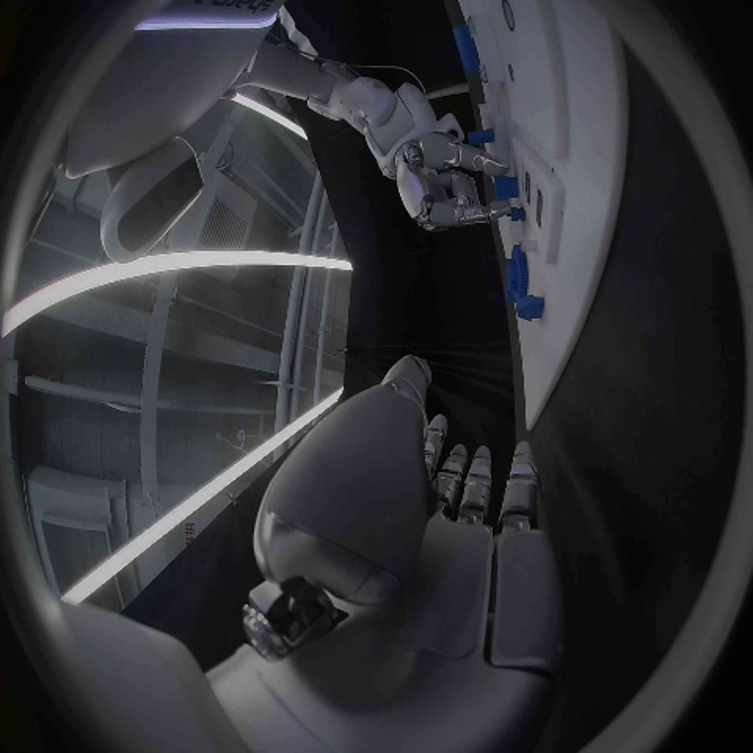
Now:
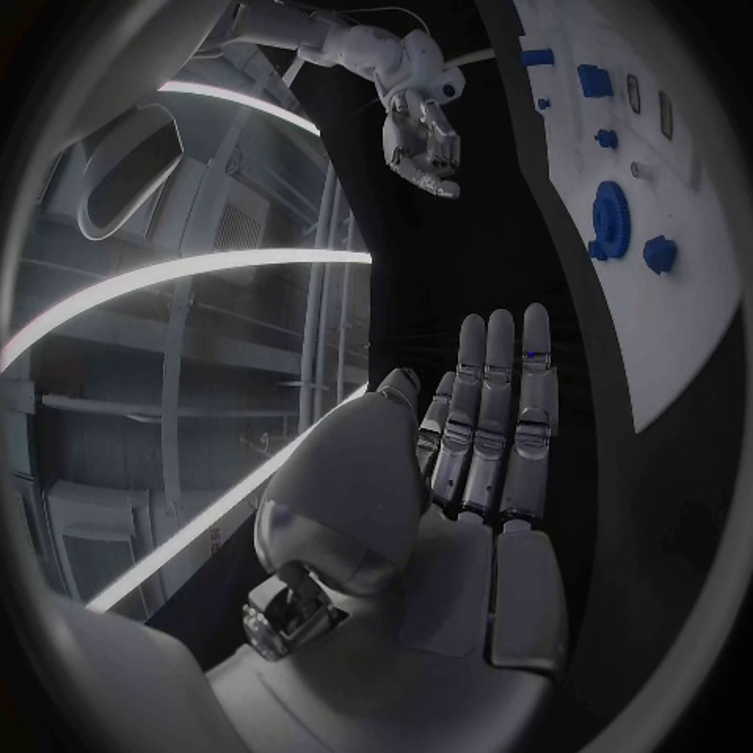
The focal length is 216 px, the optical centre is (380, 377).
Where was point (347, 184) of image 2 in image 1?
[333, 196]
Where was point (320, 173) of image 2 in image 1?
[308, 177]
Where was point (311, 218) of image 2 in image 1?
[296, 221]
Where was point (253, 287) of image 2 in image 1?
[236, 285]
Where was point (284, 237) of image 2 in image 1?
[269, 237]
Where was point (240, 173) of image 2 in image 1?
[231, 170]
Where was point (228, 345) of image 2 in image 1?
[209, 341]
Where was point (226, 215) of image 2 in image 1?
[214, 210]
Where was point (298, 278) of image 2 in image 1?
[281, 279]
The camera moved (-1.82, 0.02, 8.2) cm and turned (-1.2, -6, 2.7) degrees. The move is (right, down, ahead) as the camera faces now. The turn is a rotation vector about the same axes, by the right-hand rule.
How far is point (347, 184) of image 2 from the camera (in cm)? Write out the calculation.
Match in image 1: (333, 196)
Lens distortion: too large to triangulate
Depth ≈ 117.6 cm
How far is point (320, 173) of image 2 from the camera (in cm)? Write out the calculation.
Match in image 1: (308, 177)
Lens distortion: too large to triangulate
Depth ≈ 278.7 cm
